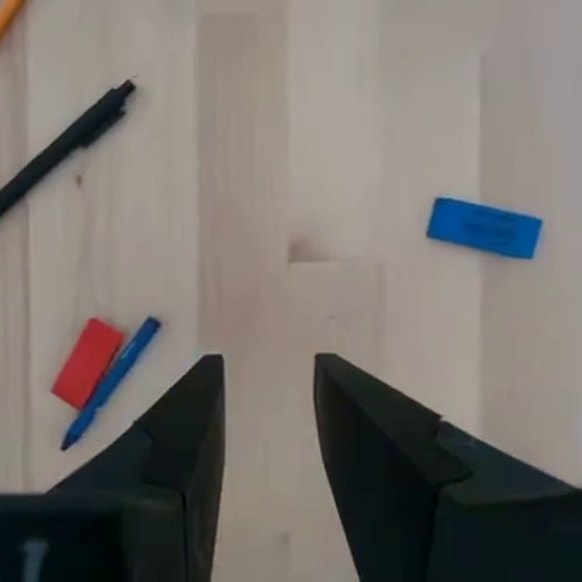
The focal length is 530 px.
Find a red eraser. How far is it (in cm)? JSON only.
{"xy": [101, 338], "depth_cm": 27.9}
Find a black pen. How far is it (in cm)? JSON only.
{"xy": [104, 113], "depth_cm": 27.4}
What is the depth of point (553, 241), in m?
0.254
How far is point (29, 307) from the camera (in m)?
0.288
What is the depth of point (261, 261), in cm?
27.2
